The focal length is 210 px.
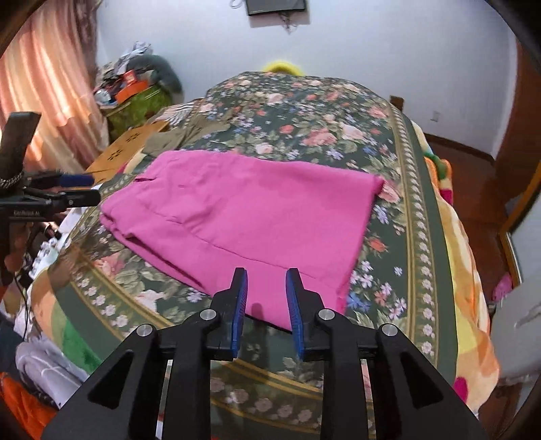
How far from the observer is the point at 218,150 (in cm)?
36.0

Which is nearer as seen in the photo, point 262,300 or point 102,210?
point 262,300

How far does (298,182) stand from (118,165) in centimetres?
68.1

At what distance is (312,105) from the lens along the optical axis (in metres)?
0.497

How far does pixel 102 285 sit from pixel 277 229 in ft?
0.626

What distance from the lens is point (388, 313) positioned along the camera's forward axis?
0.525 feet

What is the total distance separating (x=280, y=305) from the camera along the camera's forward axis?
0.146m

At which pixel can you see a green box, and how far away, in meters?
[135,99], 1.129 meters

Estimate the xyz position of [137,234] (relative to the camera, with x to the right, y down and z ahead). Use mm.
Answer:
(-135, 11, 194)

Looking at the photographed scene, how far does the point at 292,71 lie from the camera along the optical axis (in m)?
1.190

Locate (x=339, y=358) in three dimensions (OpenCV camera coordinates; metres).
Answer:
(0.024, 0.042, 0.053)

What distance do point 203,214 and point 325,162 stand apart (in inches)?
8.11

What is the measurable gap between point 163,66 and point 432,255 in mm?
1903

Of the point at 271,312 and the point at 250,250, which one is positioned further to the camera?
the point at 250,250

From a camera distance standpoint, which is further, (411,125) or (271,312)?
(411,125)

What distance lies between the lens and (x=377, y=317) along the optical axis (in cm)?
15.8

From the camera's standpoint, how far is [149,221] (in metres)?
0.212

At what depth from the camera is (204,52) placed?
3.798 feet
